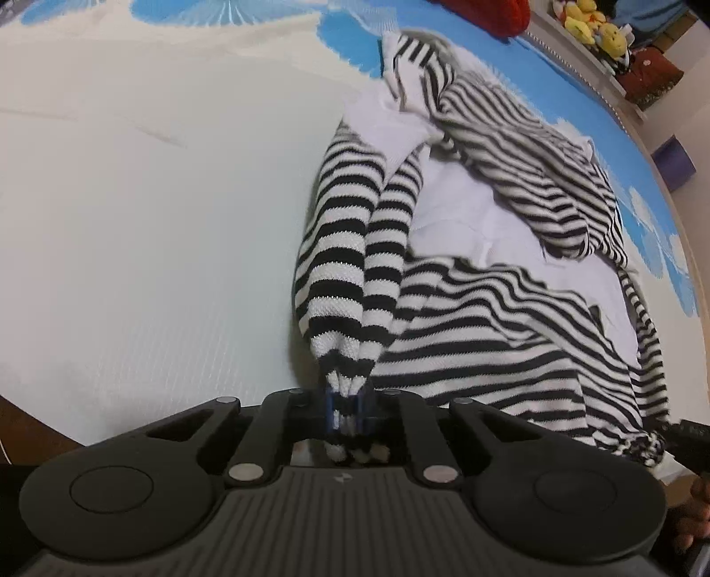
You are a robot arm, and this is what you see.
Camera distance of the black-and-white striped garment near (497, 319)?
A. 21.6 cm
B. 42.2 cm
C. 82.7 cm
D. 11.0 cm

A. 21.6 cm

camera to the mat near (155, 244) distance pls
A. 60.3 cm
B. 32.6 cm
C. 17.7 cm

C. 17.7 cm

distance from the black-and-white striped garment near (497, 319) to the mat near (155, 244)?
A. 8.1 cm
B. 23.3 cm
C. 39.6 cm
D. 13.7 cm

B. 23.3 cm

